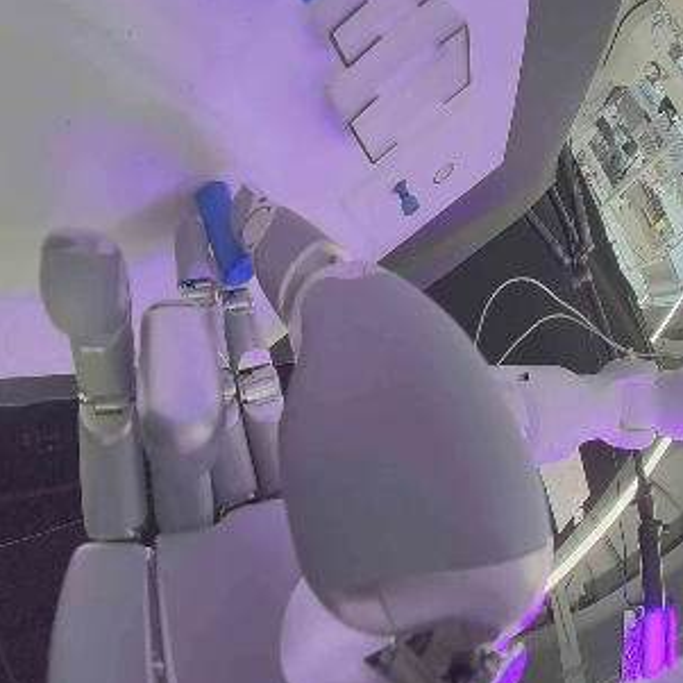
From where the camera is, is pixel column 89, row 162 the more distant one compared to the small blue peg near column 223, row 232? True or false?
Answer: false
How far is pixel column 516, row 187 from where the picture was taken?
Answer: ~41.4 cm
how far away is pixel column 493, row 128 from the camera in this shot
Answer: ~22.1 cm
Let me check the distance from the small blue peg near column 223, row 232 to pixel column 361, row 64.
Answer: ~8.1 cm
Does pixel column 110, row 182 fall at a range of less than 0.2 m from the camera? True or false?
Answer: true
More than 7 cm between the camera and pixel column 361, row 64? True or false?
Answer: true
